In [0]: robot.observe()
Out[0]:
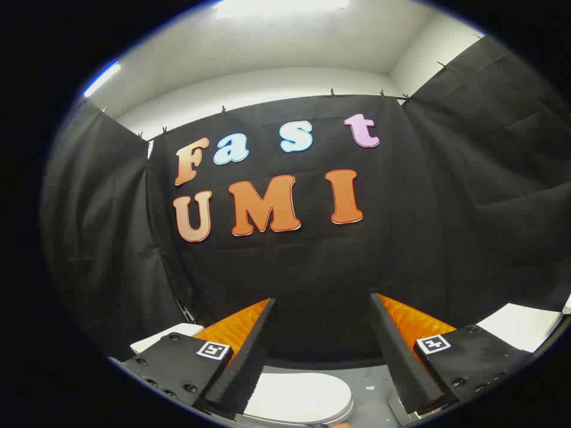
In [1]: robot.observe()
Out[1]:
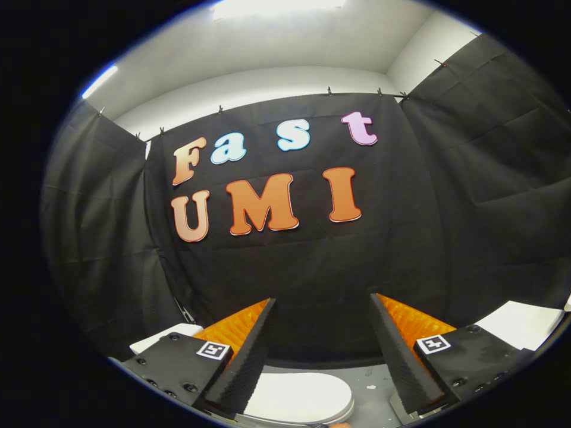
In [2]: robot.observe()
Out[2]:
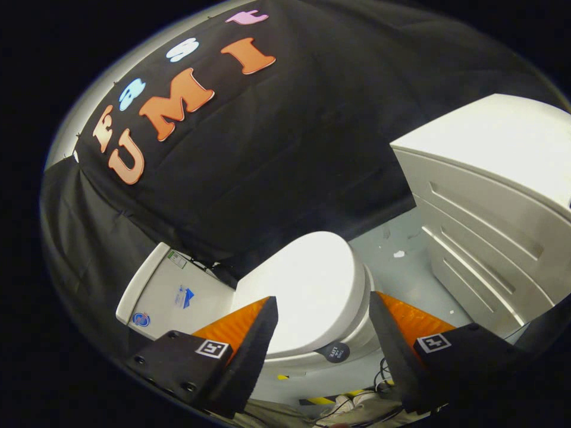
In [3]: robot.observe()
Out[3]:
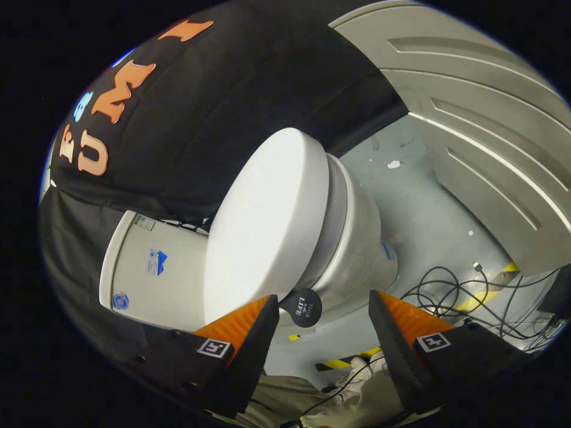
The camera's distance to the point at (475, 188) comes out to 25 cm.
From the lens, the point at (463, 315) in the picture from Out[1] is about 64 cm away.
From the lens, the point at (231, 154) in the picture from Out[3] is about 94 cm away.
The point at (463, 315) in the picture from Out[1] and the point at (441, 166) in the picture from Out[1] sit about 115 cm from each other.
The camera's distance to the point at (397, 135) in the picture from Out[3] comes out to 73 cm.
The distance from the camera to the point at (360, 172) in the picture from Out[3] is 80 cm.
